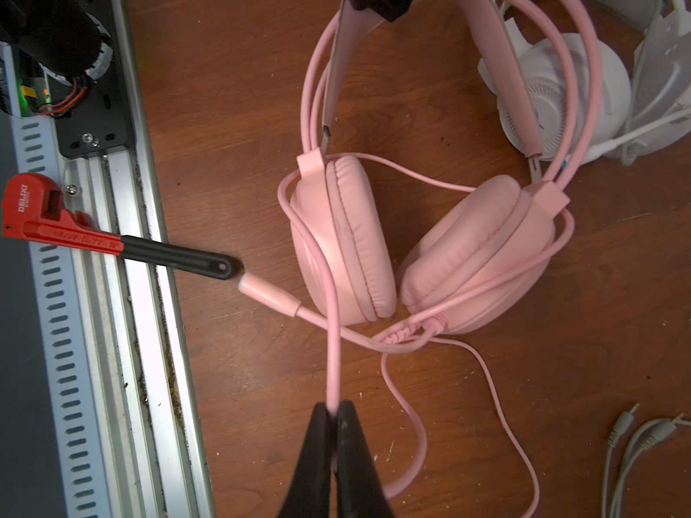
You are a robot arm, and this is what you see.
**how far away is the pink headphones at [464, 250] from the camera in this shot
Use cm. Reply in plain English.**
Roughly 16.1 centimetres.

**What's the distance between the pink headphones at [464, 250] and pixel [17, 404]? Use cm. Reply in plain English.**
Roughly 41.9 centimetres.

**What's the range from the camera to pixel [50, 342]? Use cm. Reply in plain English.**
It's 27.3 centimetres away.

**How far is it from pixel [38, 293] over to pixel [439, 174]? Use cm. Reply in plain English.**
Best guess: 41.8 centimetres.

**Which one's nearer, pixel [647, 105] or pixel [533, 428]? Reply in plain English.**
Pixel [647, 105] is nearer.

